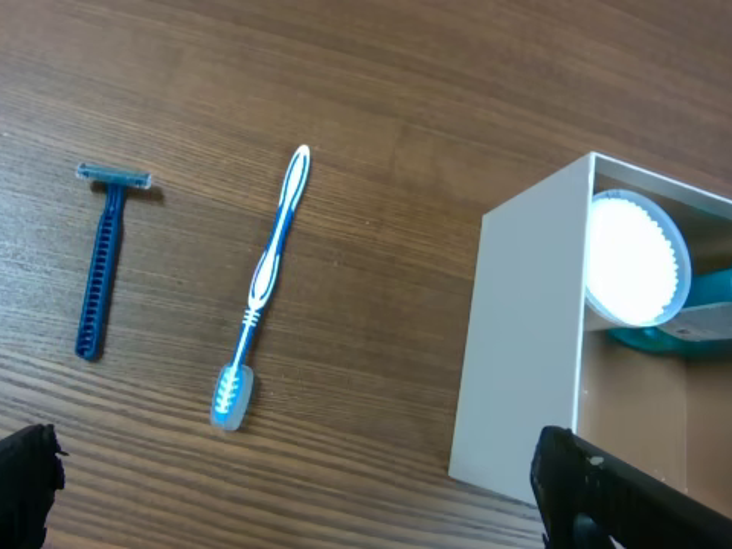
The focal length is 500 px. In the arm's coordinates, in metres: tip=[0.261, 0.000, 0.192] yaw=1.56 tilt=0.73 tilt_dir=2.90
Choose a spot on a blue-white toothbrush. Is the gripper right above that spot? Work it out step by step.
Blue-white toothbrush: pixel (234, 383)
Where the gripper would land: (225, 417)
Offset right in the picture: about 0.004 m
Offset up in the picture: about 0.018 m
Picture right, in the arm's axes = (cos(yaw), sin(yaw)) = (cos(1.56), sin(1.56)) = (0.011, 1.000)
Picture up, in the arm's axes = (-sin(yaw), cos(yaw)) = (-1.000, 0.011)
Move = offset right * picture right + offset up * picture up = 0.004 * (0.011, 1.000) + 0.018 * (-1.000, 0.011) = (-0.018, 0.004) m
New position = tip + move = (0.261, 0.000) + (-0.018, 0.004) = (0.243, 0.004) m
Length of the move = sqrt((-0.018)^2 + 0.004^2) = 0.018 m
Lined up (within 0.02 m)? 0.018 < 0.02, so yes
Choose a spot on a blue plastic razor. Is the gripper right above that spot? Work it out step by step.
Blue plastic razor: pixel (119, 180)
Where the gripper would land: (225, 417)
Offset right in the picture: about -0.068 m
Offset up in the picture: about 0.134 m
Picture right, in the arm's axes = (cos(yaw), sin(yaw)) = (cos(1.56), sin(1.56)) = (0.011, 1.000)
Picture up, in the arm's axes = (-sin(yaw), cos(yaw)) = (-1.000, 0.011)
Move = offset right * picture right + offset up * picture up = -0.068 * (0.011, 1.000) + 0.134 * (-1.000, 0.011) = (-0.135, -0.067) m
New position = tip + move = (0.261, 0.000) + (-0.135, -0.067) = (0.126, -0.067) m
Length of the move = sqrt((-0.135)^2 + (-0.067)^2) = 0.151 m
Lined up (within 0.02 m)? 0.151 >= 0.02, so no
